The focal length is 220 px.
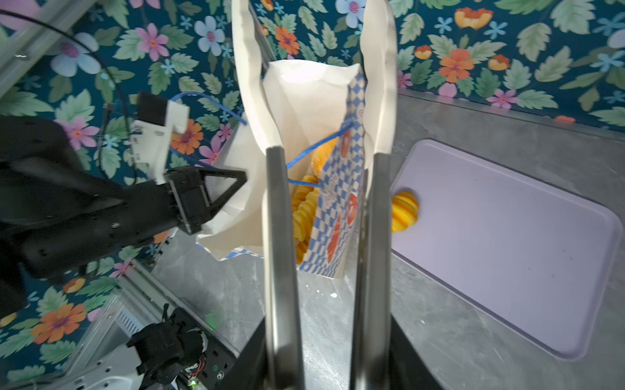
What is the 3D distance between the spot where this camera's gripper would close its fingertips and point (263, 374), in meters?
0.036

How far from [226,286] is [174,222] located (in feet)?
1.171

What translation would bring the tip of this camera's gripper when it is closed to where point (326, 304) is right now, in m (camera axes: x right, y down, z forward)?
(0.000, 0.182, 0.374)

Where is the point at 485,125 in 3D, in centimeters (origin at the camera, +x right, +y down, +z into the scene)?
(37.7, -14.1, 52.2)

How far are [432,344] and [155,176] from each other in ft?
1.644

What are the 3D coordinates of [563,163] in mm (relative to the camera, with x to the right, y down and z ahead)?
(491, -49, 454)

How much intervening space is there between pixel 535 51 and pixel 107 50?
85.9 centimetres

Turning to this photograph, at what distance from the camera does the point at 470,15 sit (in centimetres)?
42.1

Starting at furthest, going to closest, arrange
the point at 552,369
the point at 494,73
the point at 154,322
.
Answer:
the point at 154,322 > the point at 494,73 > the point at 552,369

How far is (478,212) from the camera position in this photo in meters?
0.457

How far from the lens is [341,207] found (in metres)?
0.310

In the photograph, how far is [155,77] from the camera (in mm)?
537

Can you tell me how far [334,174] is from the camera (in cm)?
29.5

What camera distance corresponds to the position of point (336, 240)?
1.030ft

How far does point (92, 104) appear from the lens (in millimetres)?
459

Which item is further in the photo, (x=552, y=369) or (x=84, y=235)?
(x=552, y=369)

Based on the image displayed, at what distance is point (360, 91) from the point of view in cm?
31.1

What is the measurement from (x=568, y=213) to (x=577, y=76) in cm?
24.9

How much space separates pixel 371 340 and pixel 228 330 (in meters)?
0.563

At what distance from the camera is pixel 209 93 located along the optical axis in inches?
26.25

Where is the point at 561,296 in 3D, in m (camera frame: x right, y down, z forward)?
(0.406, 0.178, 0.379)

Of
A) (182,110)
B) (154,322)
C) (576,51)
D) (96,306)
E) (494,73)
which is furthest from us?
(96,306)

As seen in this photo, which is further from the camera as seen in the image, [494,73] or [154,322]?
[154,322]

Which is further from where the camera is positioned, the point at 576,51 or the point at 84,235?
the point at 576,51

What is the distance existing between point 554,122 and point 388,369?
688 millimetres

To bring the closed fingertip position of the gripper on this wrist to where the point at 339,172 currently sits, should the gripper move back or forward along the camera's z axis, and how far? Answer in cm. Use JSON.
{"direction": "forward", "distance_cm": 21.1}

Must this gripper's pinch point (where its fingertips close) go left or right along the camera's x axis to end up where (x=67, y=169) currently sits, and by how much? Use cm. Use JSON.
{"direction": "left", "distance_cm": 19.3}
